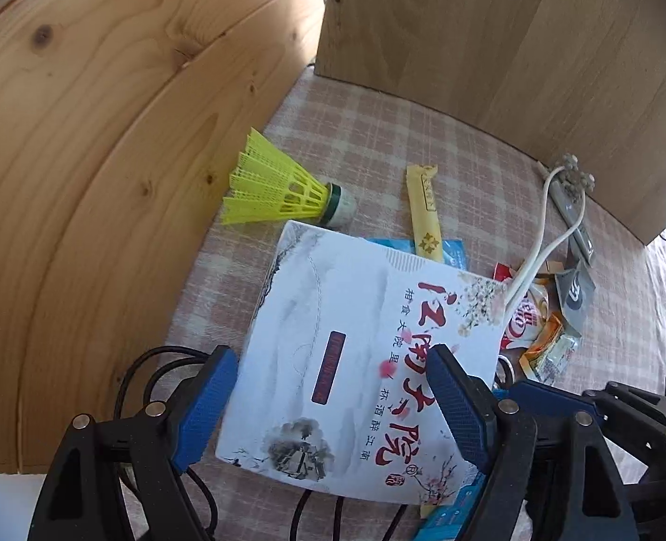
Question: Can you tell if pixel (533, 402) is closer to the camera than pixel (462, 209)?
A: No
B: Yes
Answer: B: Yes

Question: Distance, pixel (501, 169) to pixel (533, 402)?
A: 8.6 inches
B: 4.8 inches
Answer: A: 8.6 inches

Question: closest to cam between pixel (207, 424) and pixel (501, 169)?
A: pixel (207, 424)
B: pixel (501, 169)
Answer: A: pixel (207, 424)

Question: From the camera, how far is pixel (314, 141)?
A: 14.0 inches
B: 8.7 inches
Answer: B: 8.7 inches

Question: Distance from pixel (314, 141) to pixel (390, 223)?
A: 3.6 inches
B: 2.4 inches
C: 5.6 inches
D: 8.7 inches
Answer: A: 3.6 inches

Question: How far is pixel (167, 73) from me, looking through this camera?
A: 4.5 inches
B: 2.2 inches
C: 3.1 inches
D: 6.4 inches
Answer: A: 4.5 inches

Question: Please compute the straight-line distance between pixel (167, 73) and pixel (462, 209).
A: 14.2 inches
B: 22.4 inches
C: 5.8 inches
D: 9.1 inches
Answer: D: 9.1 inches

